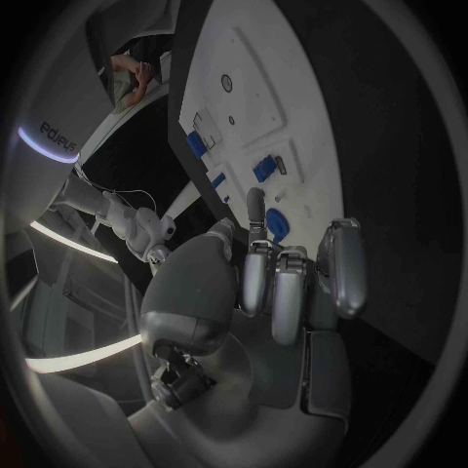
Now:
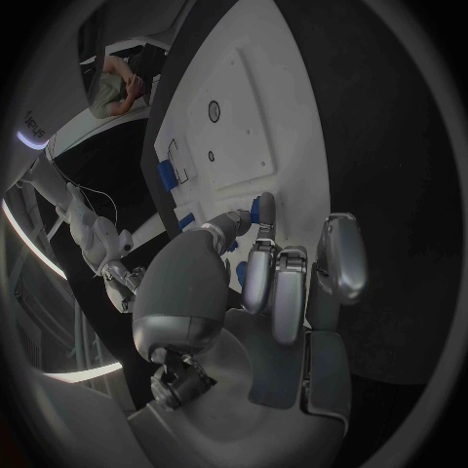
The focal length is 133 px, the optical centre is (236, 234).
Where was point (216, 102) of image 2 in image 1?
[227, 76]
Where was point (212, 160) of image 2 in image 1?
[232, 123]
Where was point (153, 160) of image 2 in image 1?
[180, 135]
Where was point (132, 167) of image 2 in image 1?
[159, 146]
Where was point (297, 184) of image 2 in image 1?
[305, 132]
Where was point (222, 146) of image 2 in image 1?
[239, 110]
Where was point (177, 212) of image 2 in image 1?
[209, 174]
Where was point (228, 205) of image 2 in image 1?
[252, 159]
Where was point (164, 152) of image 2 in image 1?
[190, 125]
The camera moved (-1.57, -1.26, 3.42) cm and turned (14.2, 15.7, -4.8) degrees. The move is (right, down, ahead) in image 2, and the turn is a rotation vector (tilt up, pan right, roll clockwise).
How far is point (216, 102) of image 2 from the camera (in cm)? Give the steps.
Same point in image 1: (227, 76)
Lens distortion: too large to triangulate
Estimated depth ~ 12.4 cm
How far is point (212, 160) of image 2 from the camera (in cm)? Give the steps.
Same point in image 1: (232, 123)
Lens distortion: too large to triangulate
Estimated depth ~ 17.3 cm
